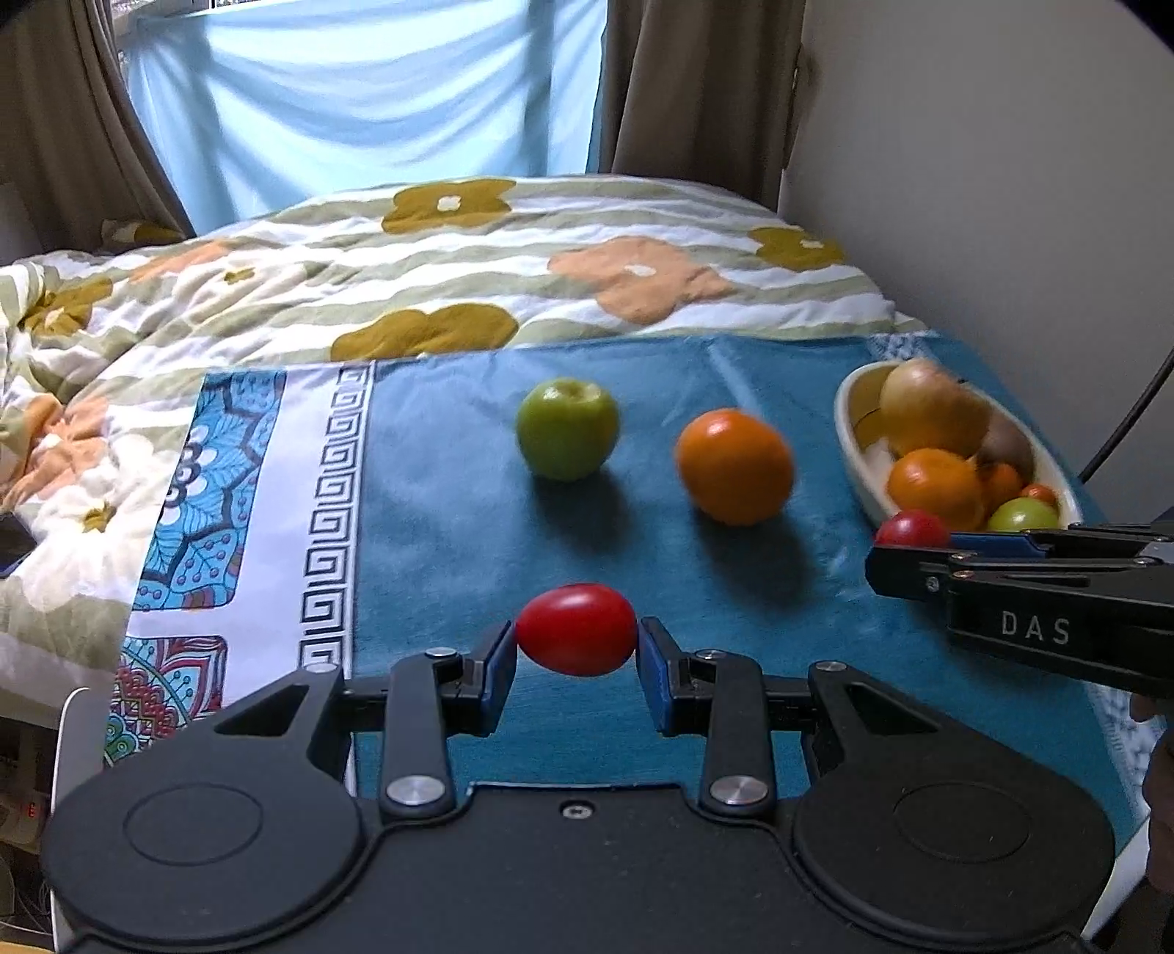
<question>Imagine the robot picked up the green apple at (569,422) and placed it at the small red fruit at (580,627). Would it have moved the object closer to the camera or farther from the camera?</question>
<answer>Closer.</answer>
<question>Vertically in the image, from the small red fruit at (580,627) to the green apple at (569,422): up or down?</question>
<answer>Up.</answer>
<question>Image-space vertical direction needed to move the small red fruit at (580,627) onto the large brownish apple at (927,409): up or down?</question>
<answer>Up.</answer>
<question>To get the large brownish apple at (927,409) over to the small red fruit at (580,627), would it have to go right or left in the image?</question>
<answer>Left.</answer>
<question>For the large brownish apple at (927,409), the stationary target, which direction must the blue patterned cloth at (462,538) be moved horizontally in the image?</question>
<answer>Right.</answer>
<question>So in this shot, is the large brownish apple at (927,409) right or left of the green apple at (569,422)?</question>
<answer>Right.</answer>
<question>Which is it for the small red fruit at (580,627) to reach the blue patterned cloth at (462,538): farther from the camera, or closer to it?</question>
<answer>Farther.</answer>
